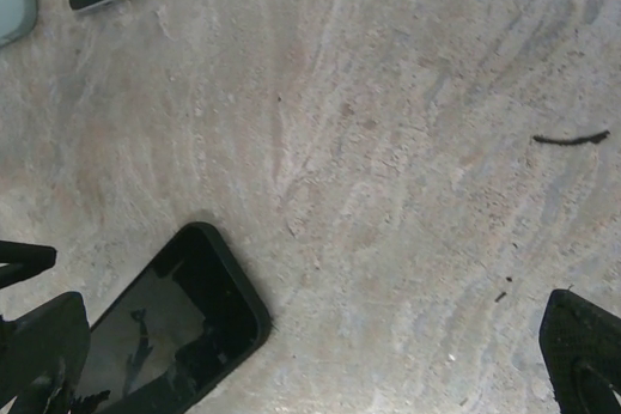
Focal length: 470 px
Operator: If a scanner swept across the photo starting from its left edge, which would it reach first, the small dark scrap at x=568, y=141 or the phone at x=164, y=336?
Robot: the phone
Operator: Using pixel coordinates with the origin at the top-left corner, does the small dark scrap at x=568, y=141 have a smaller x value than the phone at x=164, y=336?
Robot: no
